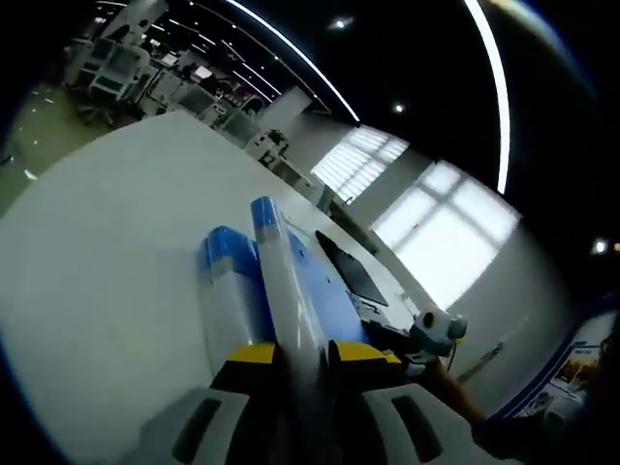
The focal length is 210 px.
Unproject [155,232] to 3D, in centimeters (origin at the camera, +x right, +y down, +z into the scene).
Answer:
(-18.7, -1.7, 20.1)

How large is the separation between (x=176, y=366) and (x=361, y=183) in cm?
359.8

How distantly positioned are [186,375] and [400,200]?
3078 mm

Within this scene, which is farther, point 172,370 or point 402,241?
point 402,241

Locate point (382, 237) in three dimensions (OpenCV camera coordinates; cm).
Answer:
(103.3, -10.8, 273.9)

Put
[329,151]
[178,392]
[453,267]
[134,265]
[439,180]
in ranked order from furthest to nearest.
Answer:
1. [329,151]
2. [439,180]
3. [453,267]
4. [134,265]
5. [178,392]

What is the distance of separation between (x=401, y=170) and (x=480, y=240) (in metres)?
1.67

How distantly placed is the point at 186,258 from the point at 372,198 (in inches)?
125.82

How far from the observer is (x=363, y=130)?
3.87m

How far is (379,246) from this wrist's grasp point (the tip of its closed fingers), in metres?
2.78

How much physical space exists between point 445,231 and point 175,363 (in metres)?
2.72

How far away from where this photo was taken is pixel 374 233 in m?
2.84

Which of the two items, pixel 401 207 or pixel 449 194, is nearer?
pixel 449 194

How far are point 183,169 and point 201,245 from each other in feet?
0.77

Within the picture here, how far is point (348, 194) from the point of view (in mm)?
3466

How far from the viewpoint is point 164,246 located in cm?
20.0

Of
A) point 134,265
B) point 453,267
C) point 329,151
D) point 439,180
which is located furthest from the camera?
point 329,151

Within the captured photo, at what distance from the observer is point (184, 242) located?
23.3 cm

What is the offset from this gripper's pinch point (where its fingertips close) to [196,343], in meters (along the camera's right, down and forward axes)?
(-0.099, 0.039, 0.027)

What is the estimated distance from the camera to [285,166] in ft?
11.29

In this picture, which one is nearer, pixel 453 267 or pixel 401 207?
pixel 453 267

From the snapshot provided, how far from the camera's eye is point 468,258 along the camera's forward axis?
6.006ft

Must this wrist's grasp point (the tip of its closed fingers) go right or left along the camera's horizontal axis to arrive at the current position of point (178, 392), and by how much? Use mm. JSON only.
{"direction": "left", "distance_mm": 96}

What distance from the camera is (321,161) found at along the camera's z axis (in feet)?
14.45

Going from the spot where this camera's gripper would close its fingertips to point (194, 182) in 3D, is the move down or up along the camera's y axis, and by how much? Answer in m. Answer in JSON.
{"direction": "up", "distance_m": 0.181}

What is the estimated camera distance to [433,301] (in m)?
1.97

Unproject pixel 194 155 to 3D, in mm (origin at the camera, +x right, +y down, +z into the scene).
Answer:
(-311, -246, 459)
